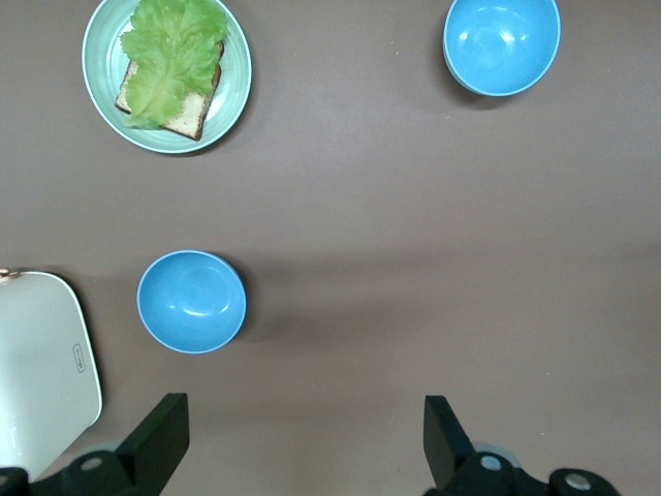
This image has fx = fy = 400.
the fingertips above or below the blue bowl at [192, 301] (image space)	below
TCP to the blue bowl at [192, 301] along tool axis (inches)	15
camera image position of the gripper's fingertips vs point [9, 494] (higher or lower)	higher
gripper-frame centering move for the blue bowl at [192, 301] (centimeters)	left: 18; down: 4
